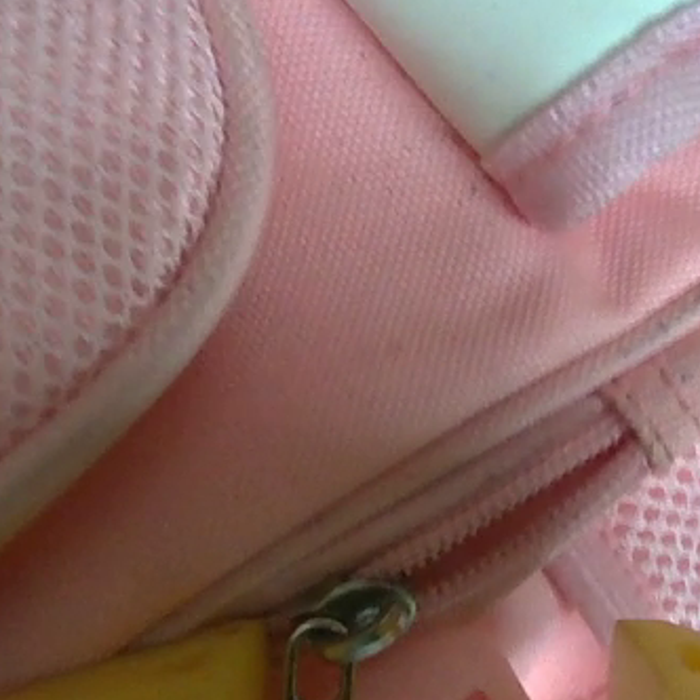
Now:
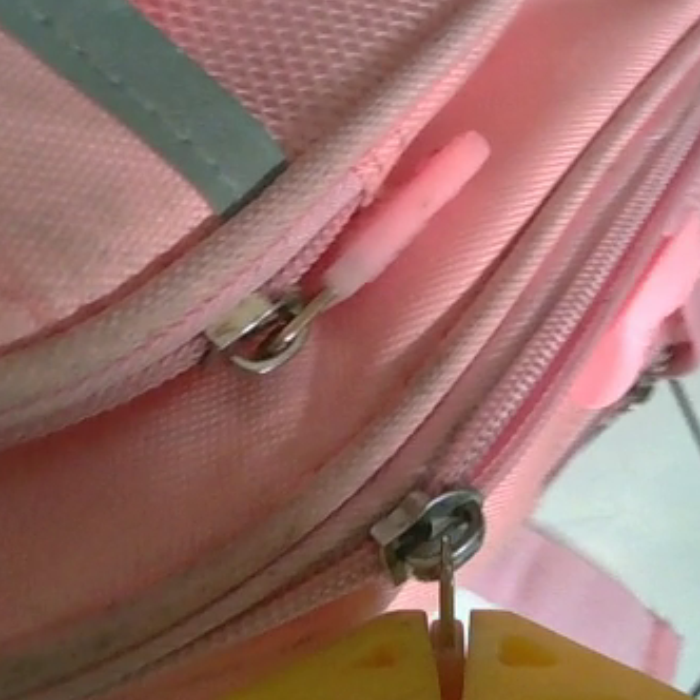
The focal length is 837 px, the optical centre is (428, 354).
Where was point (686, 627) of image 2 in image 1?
out of view
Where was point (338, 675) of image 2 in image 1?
on the gripper
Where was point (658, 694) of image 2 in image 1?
on the gripper
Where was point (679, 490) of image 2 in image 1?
out of view
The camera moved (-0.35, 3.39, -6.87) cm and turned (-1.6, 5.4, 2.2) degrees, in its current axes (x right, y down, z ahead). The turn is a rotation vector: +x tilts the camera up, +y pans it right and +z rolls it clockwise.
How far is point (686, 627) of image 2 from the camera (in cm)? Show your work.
Match in image 1: out of view, so can't triangulate
Depth by eye ~ 28.7 cm
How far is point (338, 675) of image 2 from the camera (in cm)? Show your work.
Match in image 1: it moves with the camera, so can't triangulate
Depth by eye ~ 7.6 cm
